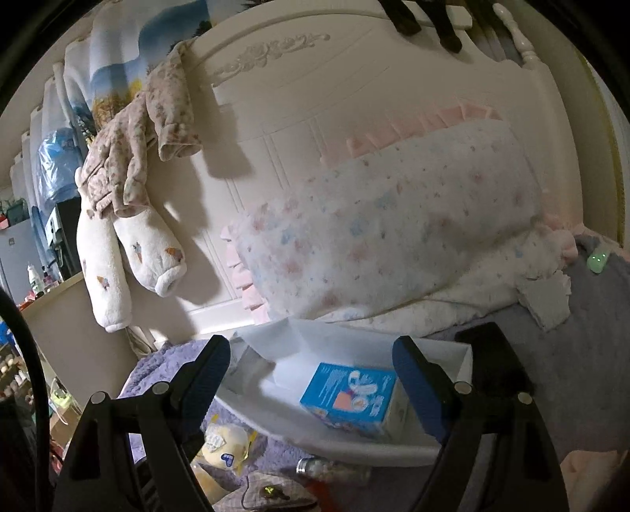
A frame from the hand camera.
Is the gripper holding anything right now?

No, nothing

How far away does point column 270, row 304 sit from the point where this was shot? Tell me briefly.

Point column 270, row 304 lies at roughly 41.7 centimetres from the camera.

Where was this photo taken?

It was taken at a bed with a white carved headboard.

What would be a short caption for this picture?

Open gripper over a bed with a white bin

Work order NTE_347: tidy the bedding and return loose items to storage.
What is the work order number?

The work order number is NTE_347.

